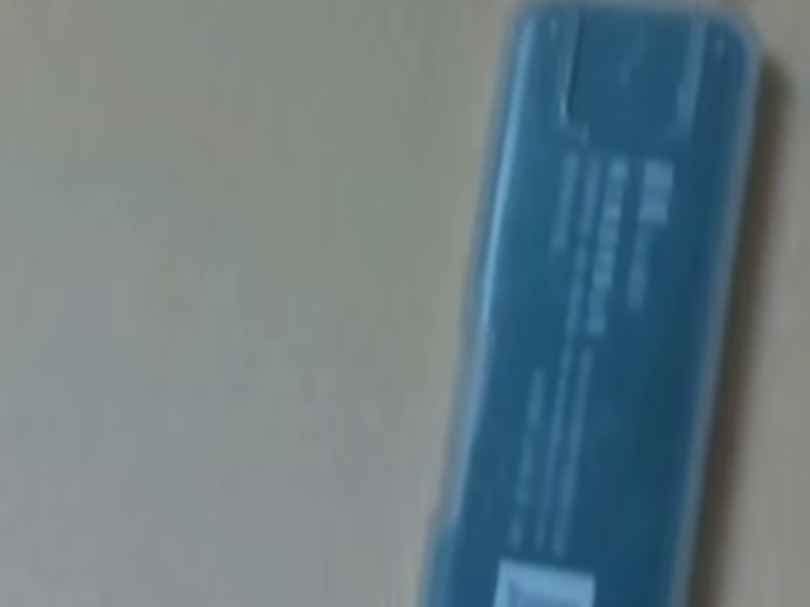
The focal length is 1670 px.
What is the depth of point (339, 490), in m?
0.23
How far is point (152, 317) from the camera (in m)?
0.24
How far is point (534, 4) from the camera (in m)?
0.23
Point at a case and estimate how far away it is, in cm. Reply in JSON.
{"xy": [580, 586], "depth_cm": 21.0}
